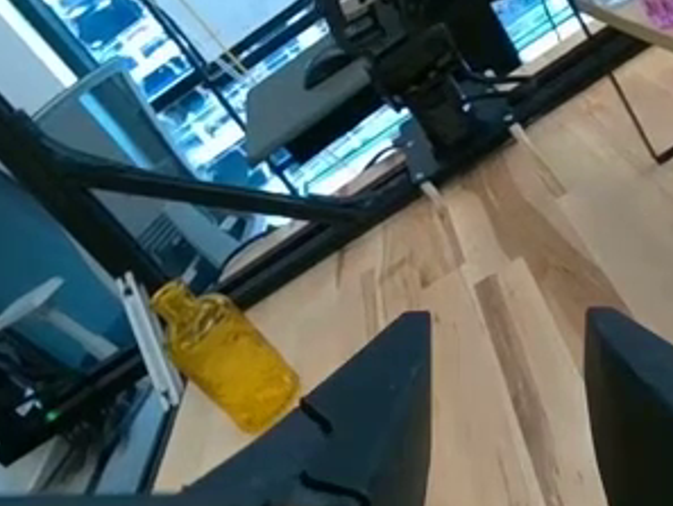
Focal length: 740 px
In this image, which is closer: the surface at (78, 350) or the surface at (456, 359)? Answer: surface at (456, 359)
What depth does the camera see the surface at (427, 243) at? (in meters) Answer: 0.674
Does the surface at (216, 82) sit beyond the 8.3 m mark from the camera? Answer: No.
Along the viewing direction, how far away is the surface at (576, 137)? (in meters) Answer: 0.648
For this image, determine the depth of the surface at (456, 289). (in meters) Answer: 0.578
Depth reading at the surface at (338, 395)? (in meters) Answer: 0.078
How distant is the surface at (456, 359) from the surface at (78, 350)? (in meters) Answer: 1.706
